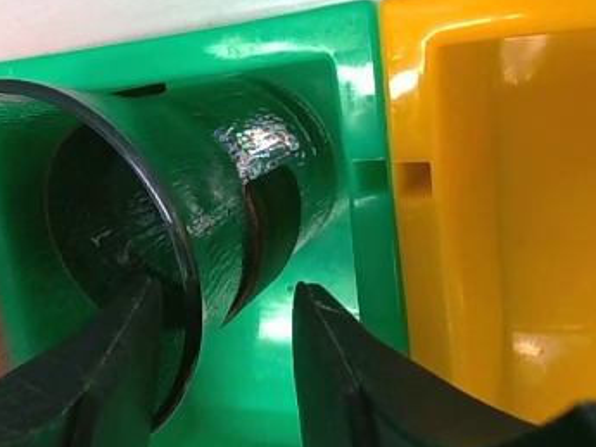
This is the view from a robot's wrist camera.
* **nearer of the spot at pixel [132, 125] and the spot at pixel [298, 147]:** The spot at pixel [132, 125]
* **3D dist the spot at pixel [289, 45] to the spot at pixel [31, 185]:** 86 mm
* **the spot at pixel [557, 106] camera depth:** 196 mm
